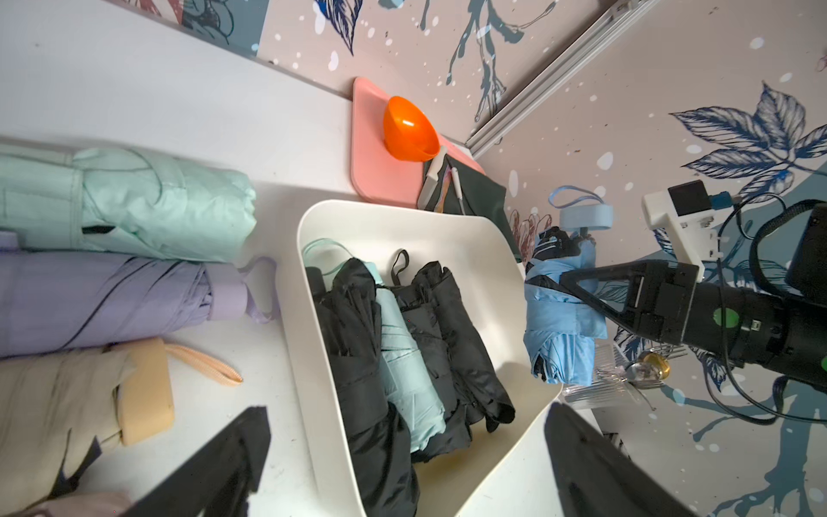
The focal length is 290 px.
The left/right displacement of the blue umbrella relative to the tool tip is 16.2 cm right.
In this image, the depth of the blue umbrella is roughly 31.0 cm.
